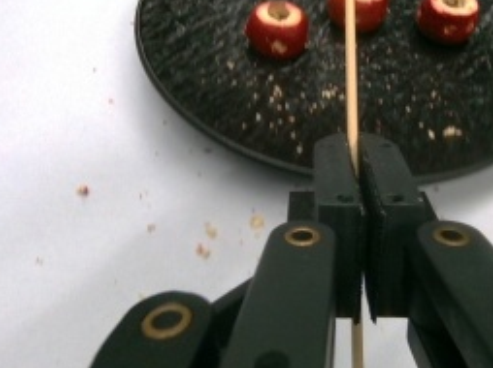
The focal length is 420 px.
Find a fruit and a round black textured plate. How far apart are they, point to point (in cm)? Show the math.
Fruit: pixel (276, 31), depth ~ 19.3 cm
Round black textured plate: pixel (459, 101), depth ~ 19.2 cm
Difference in the image plane ~ 8.9 cm
Depth difference = 19.3 - 19.2 = 0.1 cm
Distance = sqrt(difference in the image plane**2 + depth difference**2) = sqrt(8.9**2 + 0.1**2) = 8.9 cm
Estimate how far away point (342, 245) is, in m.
0.079
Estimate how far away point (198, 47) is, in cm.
19.6
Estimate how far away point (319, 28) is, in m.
0.223
